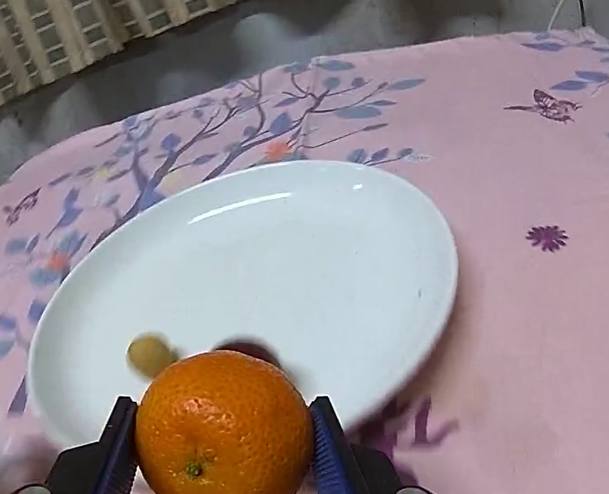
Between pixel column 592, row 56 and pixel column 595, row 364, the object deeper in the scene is pixel column 592, row 56.
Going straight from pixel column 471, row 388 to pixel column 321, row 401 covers eleven centimetres.
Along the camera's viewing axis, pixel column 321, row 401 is twelve centimetres out.
